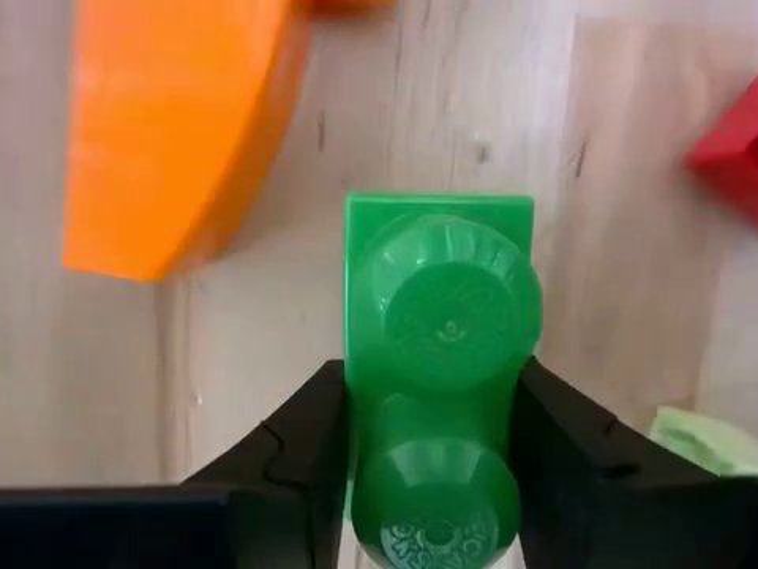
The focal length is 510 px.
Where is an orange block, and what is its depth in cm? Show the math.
Pixel: (188, 64)
Edge pixels: (71, 131), (278, 143)
Span in pixels = sqrt((278 - 71)^2 + (143 - 131)^2) = 207 px
Real span ≈ 4.2 cm
Depth = focal length * real span / span in pixels = 510 * 4.2 / 207 = 10.3 cm
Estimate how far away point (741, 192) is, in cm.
11.2
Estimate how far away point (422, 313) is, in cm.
7.7
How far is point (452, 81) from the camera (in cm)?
12.3
